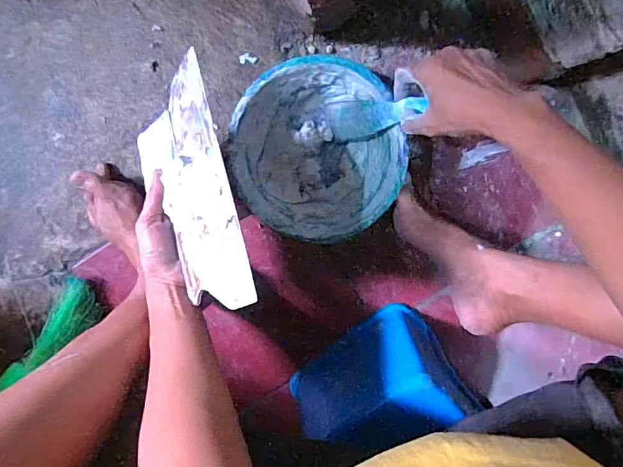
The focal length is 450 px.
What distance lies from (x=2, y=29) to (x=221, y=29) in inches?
10.85

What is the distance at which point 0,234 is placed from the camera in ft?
1.96

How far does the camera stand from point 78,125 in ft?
1.90

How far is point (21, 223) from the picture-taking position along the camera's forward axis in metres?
0.59

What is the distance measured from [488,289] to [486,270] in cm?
2.2

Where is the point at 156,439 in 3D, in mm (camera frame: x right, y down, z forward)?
(-120, 160, 348)

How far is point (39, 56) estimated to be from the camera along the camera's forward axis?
1.889 feet

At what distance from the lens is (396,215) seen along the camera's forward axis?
1.805 feet

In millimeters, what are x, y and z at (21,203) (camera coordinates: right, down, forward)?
(-377, -38, 590)

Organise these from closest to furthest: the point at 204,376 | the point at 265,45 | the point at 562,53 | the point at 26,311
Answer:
the point at 204,376 → the point at 562,53 → the point at 265,45 → the point at 26,311

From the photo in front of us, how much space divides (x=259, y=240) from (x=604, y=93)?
435 mm

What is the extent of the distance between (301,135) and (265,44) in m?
0.12

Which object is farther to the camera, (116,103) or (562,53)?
(116,103)

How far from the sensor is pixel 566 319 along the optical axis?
43.4 cm

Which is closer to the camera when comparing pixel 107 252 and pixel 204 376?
pixel 204 376

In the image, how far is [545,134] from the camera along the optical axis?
13.66 inches

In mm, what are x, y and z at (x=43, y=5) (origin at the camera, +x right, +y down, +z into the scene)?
(-333, -283, 572)

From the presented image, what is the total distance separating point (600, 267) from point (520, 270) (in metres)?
0.16

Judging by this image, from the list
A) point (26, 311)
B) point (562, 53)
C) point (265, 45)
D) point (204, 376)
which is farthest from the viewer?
point (26, 311)

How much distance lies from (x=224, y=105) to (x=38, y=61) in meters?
0.24

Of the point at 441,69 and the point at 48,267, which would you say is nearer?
the point at 441,69

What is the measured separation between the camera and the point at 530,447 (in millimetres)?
281

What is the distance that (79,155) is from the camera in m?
0.58
